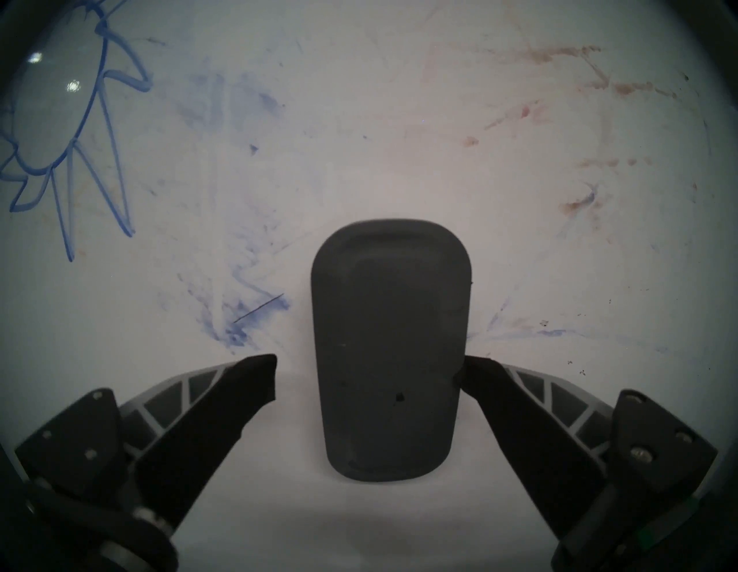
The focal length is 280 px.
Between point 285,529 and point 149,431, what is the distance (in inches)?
7.38

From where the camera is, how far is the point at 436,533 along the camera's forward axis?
0.18m

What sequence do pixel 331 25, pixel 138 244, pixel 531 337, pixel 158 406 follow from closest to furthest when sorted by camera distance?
pixel 158 406 → pixel 331 25 → pixel 138 244 → pixel 531 337

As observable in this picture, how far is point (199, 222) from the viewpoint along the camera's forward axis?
111mm

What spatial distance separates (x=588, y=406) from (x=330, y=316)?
79mm

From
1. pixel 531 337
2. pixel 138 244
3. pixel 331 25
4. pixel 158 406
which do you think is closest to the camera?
pixel 158 406

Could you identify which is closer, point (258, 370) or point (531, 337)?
point (258, 370)

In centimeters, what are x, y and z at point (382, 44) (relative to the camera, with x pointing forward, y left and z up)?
(9.4, -0.6, 9.0)

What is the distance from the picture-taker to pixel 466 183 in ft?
0.36

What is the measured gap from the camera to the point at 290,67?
0.10 metres

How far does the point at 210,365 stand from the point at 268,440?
0.06 m

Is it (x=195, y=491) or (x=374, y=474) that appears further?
(x=374, y=474)

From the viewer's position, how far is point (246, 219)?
0.11 metres

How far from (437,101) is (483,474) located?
0.21 meters

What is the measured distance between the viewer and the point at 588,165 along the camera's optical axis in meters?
0.11

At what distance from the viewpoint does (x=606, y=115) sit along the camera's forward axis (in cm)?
10.1

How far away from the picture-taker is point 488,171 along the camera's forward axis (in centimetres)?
10.9

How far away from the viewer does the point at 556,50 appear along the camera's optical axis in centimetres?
9.3

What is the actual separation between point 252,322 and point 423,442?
0.09 metres

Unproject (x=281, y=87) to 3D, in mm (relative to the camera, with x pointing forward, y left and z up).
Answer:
(97, 32, 74)

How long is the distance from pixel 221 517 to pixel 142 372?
0.428ft

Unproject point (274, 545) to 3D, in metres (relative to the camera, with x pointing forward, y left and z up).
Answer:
(0.183, 0.072, -0.205)
